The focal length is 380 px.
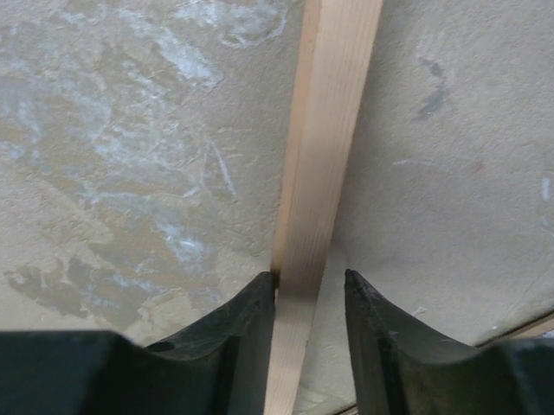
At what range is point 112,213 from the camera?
15.4 centimetres

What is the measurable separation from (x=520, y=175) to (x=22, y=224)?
194 mm

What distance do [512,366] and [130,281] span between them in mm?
167

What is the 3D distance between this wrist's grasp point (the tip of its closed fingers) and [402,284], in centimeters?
4.0

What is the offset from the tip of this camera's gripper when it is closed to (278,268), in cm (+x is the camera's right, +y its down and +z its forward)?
(-1.2, -0.7, -1.3)

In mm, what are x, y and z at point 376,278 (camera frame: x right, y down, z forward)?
(42, 30, 154)

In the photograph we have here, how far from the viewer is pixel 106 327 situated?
190 mm

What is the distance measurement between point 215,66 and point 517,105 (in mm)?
96

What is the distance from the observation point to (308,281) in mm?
132

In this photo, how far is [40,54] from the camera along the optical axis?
0.13 m

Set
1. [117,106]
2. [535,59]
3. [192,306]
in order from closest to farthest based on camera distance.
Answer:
1. [535,59]
2. [117,106]
3. [192,306]

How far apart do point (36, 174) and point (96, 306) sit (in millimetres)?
68

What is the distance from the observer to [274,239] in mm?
147

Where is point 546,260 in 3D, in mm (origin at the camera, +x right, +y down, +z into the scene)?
(107, 21, 138)

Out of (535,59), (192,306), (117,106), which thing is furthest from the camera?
(192,306)

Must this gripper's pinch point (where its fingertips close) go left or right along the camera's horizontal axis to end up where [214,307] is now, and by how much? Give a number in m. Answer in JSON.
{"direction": "left", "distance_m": 0.041}

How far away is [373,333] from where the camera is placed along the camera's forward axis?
0.08m

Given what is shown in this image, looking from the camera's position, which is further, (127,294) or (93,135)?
(127,294)

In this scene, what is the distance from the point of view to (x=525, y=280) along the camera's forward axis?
0.473 ft

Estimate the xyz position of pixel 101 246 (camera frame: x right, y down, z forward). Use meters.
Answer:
(-0.073, 0.017, 0.164)

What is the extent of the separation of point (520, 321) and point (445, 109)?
0.10 m

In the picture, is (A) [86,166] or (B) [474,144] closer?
(B) [474,144]

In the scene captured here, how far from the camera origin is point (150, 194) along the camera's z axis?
0.484 feet

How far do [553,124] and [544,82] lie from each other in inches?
0.59

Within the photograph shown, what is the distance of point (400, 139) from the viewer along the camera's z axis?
0.403 feet

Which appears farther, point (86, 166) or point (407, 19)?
point (86, 166)

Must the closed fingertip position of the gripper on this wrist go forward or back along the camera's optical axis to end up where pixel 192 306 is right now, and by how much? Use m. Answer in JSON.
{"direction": "forward", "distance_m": 0.028}
